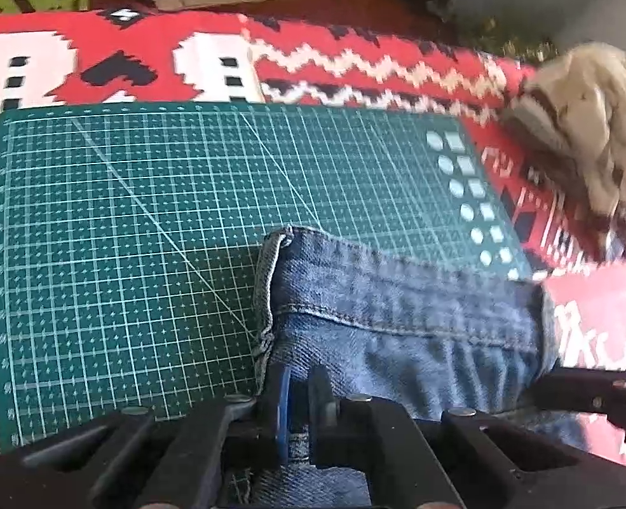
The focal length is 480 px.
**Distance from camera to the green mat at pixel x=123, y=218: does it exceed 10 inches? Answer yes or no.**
No.

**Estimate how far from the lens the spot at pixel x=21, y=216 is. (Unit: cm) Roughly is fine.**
18

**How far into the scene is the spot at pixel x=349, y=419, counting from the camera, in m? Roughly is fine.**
0.11

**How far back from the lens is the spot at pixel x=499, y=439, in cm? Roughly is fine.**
8

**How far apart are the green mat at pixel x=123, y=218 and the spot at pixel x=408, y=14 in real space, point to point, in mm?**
1422

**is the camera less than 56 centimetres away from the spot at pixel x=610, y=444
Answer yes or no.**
Yes.

